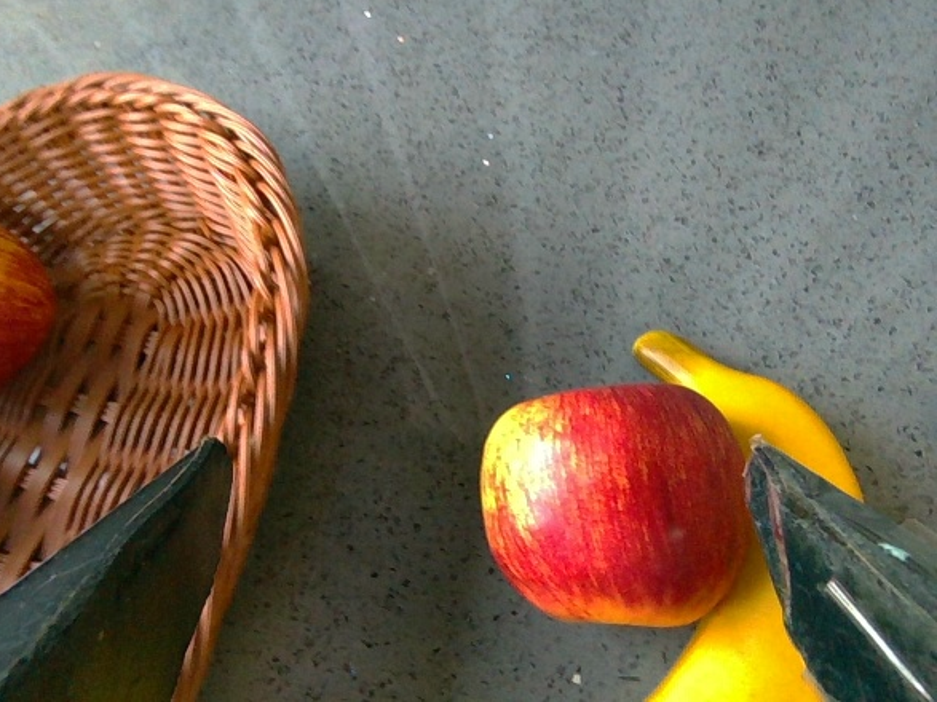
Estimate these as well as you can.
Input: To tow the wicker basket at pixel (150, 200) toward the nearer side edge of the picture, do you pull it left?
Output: yes
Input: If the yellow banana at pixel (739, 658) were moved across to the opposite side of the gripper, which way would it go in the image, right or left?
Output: left
